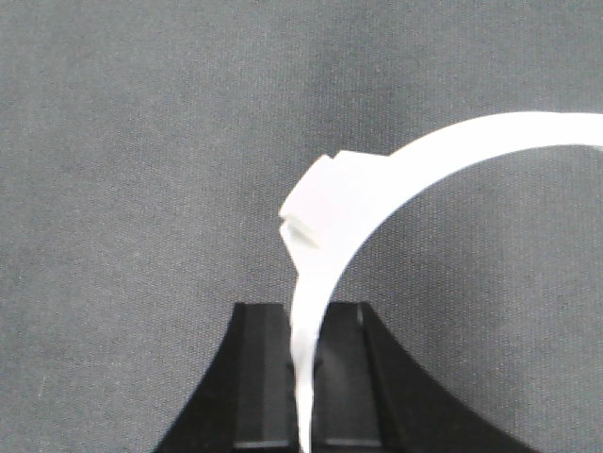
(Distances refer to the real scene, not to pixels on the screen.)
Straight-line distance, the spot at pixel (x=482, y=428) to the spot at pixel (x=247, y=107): 0.27 metres.
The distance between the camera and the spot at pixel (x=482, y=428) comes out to 0.07 metres.
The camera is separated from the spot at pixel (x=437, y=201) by 0.28 metres.
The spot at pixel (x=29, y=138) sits 0.34 metres from the camera.
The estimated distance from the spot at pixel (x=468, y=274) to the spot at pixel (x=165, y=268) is 0.19 metres.
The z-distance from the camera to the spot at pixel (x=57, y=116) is 0.34 metres.
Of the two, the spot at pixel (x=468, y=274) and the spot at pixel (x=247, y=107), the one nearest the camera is the spot at pixel (x=468, y=274).
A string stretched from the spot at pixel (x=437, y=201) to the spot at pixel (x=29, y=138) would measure 0.29 metres.
